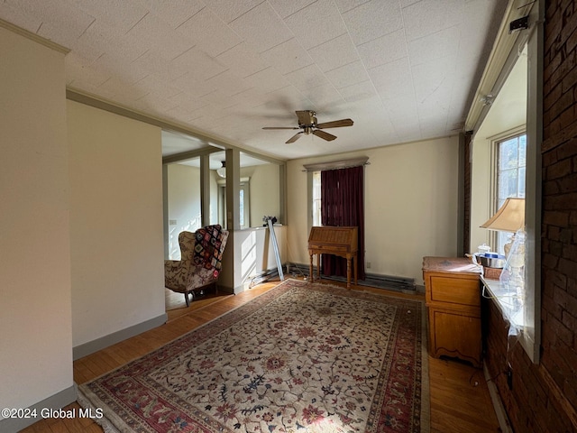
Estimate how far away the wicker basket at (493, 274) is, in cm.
192.3
